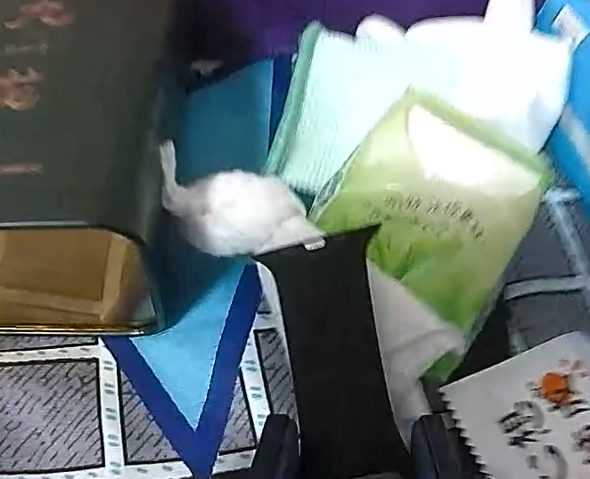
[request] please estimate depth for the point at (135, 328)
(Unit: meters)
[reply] The camera is 0.155 m from the point at (135, 328).
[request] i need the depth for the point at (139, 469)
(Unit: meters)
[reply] Close to 0.134 m.
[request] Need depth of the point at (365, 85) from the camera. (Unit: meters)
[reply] The camera is 0.185 m from the point at (365, 85).
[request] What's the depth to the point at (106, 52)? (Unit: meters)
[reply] Around 0.132 m.
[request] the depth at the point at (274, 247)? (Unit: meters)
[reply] It's about 0.141 m away.
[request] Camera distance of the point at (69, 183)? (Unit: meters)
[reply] It's 0.111 m away.
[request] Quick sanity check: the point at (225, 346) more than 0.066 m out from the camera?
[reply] yep
